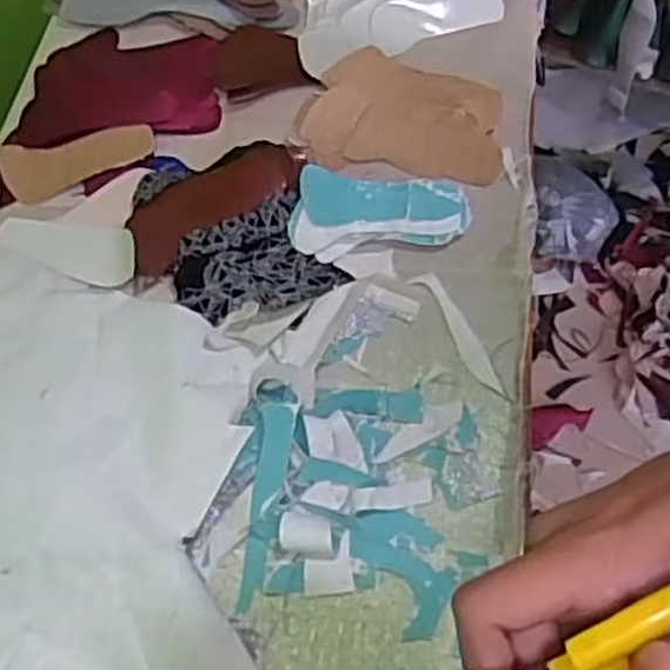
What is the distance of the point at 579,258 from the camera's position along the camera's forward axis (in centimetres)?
163.8

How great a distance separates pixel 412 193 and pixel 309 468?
0.971 feet

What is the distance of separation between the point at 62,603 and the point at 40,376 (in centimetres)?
20.2

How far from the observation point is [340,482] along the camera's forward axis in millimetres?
770

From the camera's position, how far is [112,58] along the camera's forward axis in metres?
1.016

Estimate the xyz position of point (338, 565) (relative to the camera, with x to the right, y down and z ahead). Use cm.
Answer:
(0.5, 18.4, 74.4)

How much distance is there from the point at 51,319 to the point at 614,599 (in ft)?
2.262

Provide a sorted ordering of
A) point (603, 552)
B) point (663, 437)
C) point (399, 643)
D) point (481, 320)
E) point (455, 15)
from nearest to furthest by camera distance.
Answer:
point (603, 552), point (399, 643), point (481, 320), point (455, 15), point (663, 437)

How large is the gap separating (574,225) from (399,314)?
33.95 inches

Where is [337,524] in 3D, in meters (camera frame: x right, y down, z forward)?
(0.004, 0.155, 0.759)

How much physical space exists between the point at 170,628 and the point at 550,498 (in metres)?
0.888

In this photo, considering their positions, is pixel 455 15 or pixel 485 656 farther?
pixel 455 15

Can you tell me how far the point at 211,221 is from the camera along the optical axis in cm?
87.4

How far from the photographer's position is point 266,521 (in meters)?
0.755

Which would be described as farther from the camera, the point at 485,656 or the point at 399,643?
the point at 399,643

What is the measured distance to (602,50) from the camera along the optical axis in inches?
63.02

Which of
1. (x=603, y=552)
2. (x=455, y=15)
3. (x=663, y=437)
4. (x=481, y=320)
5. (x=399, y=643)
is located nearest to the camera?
(x=603, y=552)

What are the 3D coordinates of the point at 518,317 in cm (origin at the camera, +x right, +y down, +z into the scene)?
(17.8, -1.9, 83.8)

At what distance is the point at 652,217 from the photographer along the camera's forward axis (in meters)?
1.714

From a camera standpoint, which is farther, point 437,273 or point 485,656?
point 437,273

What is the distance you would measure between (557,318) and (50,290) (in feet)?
3.500

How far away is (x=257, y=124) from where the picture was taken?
97.3 cm

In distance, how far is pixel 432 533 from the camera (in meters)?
0.749
